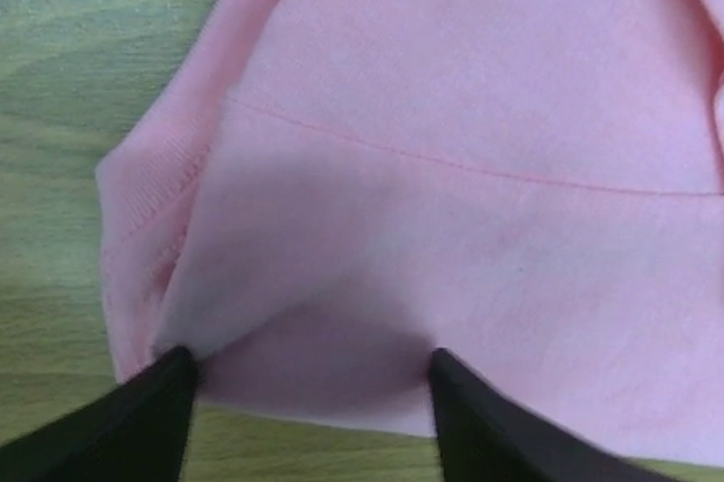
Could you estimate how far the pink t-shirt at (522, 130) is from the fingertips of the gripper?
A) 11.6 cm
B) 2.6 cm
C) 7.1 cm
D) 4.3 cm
C

